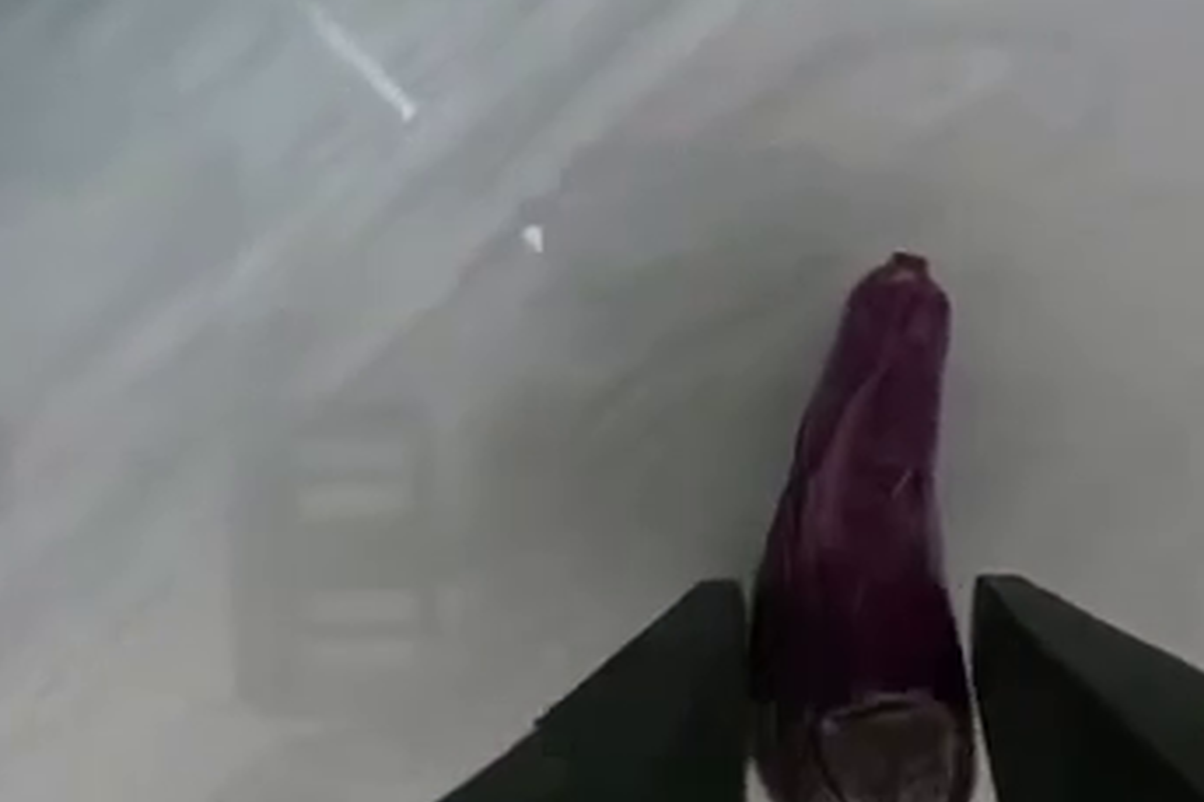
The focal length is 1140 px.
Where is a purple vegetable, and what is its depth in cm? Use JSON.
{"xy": [859, 656], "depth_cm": 9.3}
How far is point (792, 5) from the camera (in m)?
0.11
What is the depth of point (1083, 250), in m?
0.11
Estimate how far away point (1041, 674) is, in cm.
8.6
